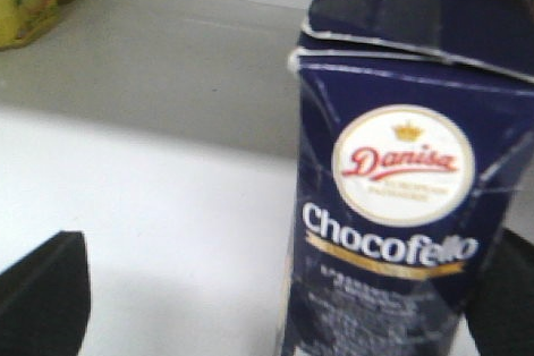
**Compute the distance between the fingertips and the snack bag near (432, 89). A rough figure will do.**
5 cm

